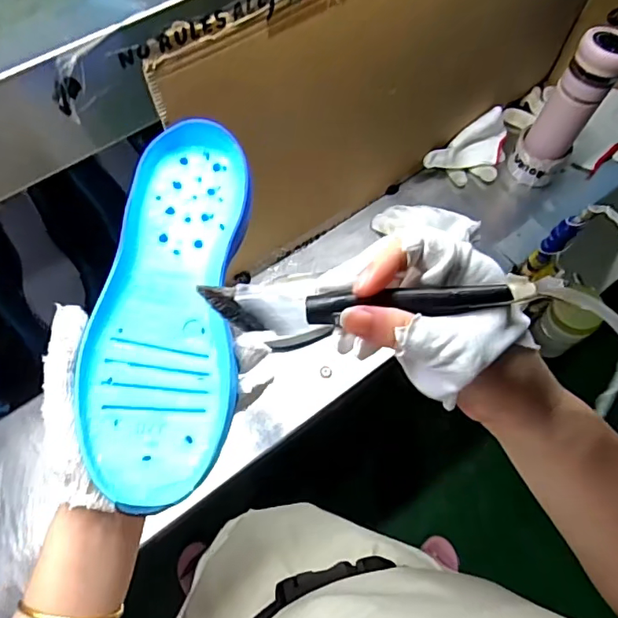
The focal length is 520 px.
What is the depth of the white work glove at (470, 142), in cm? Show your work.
Opposite edges: (423, 166), (502, 110)
Actual size across the line of sight ≈ 15.8 cm
Size in pixels = sqrt((502 - 423)^2 + (166 - 110)^2) = 97 px
Distance = focal length * actual size / size in pixels = 520 * 15.8 / 97 = 84.7 cm
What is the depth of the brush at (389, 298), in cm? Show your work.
Opposite edges: (207, 302), (535, 296)
Actual size across the line of sight ≈ 16.7 cm
Size in pixels = sqrt((535 - 207)^2 + (302 - 296)^2) = 328 px
Distance = focal length * actual size / size in pixels = 520 * 16.7 / 328 = 26.5 cm
